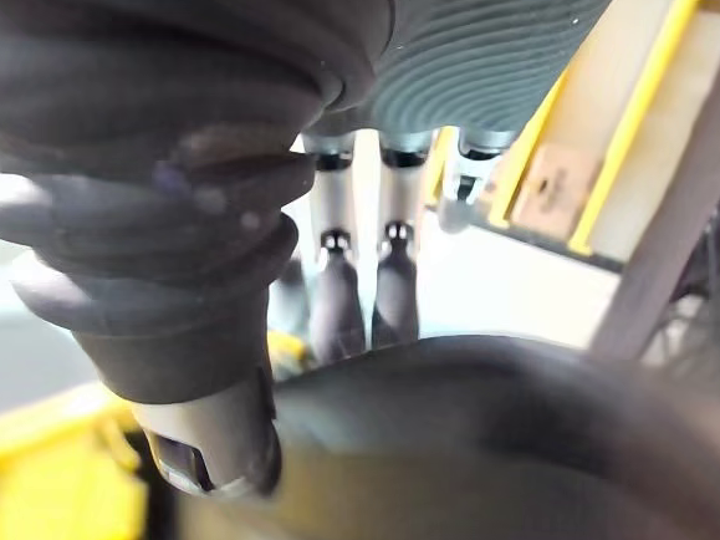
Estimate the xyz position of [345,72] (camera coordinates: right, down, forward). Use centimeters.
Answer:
(-0.3, -3.8, 7.3)

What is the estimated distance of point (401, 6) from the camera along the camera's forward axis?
81 millimetres

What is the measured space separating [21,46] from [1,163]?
0.064 ft

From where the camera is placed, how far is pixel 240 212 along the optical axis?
6.7 cm

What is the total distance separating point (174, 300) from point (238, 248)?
15 mm

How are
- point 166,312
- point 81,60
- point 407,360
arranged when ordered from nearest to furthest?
1. point 81,60
2. point 166,312
3. point 407,360

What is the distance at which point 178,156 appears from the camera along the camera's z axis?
2.23 inches

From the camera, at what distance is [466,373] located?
6.98 inches

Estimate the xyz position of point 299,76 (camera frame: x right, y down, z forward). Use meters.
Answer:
(-0.011, -0.033, 0.065)

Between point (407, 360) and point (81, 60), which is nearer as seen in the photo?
point (81, 60)

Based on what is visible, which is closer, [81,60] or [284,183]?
[81,60]

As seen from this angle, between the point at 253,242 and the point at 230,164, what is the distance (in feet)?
0.056

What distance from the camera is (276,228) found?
81mm

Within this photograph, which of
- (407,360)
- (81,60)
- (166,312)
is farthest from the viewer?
(407,360)

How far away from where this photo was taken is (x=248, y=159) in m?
0.065

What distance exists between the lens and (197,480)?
114 mm

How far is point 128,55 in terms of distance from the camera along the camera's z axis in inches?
1.83

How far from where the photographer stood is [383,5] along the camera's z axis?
0.222 ft

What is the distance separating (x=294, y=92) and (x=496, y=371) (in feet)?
0.509

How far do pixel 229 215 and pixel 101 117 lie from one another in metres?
0.024

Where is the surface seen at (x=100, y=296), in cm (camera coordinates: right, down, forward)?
(-4.7, 0.5, 6.5)

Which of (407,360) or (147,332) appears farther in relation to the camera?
(407,360)
